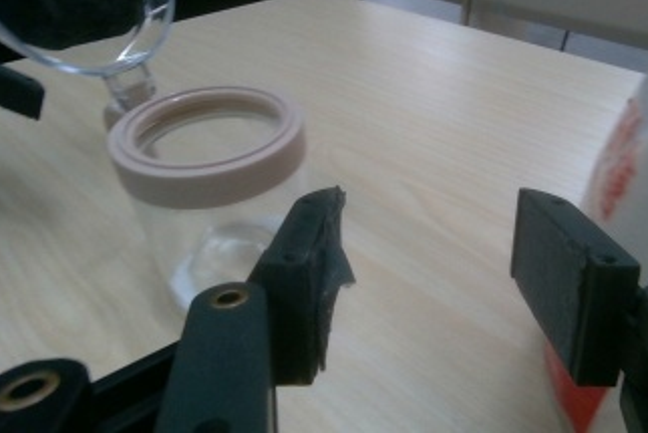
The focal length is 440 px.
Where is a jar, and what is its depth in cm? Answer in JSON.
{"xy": [236, 160], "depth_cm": 16.7}
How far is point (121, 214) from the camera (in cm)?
28.6
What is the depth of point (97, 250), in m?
0.259
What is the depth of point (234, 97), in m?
0.215
